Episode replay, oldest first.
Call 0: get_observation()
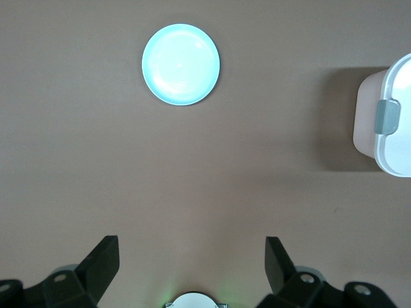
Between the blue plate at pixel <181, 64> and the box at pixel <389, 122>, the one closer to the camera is the box.
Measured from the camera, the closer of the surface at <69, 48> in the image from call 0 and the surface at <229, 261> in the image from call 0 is the surface at <69, 48> in the image from call 0.
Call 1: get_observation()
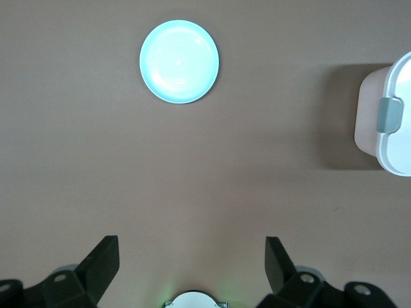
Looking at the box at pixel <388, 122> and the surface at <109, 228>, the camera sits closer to the box at pixel <388, 122>.
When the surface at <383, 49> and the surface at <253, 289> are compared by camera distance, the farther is the surface at <253, 289>.
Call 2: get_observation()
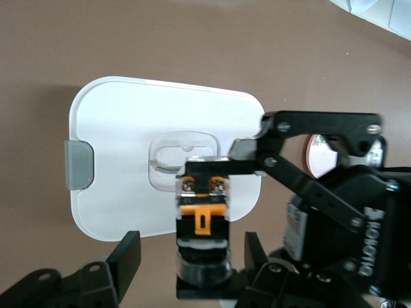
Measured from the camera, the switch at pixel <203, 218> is thirteen centimetres away.
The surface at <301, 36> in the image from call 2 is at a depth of sixty-seven centimetres.
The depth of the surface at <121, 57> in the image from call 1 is fifty-nine centimetres.
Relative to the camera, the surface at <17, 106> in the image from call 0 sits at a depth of sixty-three centimetres.
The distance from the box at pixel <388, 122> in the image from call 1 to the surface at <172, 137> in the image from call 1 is forty-six centimetres.
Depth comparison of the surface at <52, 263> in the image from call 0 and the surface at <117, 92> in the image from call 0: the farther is the surface at <52, 263> in the image from call 0.
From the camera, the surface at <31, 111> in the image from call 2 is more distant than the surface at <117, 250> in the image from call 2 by twenty-eight centimetres.
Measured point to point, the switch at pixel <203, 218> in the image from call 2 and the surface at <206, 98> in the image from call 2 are thirty centimetres apart.
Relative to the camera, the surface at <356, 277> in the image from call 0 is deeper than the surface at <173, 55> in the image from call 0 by eleven centimetres.
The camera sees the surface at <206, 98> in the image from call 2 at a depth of forty centimetres.
